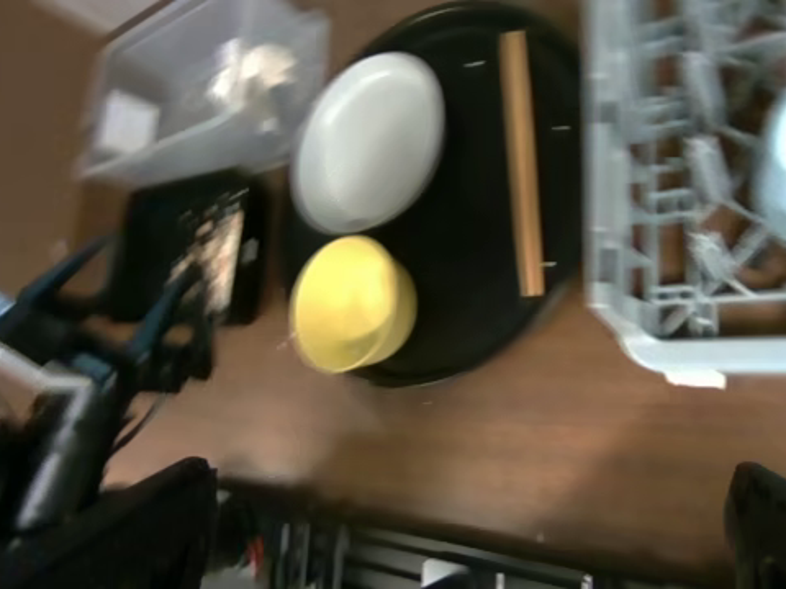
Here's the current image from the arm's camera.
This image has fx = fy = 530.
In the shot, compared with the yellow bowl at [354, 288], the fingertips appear lower.
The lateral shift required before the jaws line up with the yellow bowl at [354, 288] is 4.4 inches left.
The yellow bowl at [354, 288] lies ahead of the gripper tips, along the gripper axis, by 15.6 inches.
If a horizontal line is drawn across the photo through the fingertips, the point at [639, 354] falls above it.
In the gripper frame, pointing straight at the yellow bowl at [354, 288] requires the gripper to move down.
